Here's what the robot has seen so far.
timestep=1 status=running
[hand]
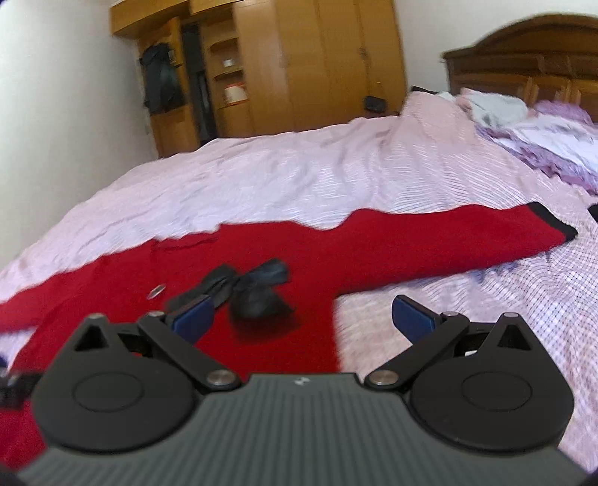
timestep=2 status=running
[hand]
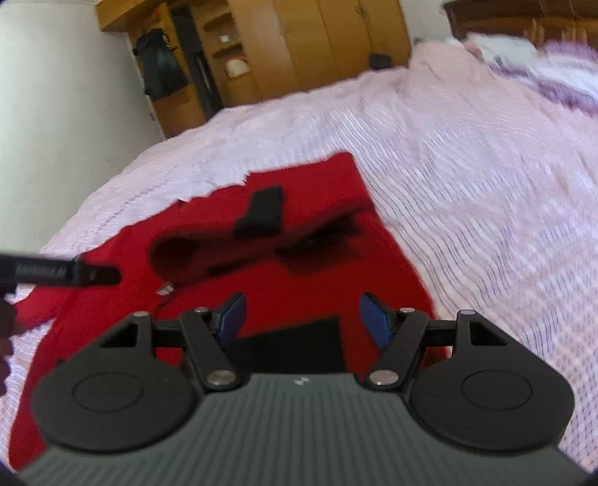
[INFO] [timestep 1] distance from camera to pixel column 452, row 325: 8 cm
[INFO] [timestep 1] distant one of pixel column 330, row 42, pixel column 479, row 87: Pixel column 330, row 42
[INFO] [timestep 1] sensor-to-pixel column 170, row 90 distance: 251 cm
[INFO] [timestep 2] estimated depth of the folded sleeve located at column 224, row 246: 24 cm
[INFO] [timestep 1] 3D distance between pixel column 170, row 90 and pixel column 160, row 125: 67 cm
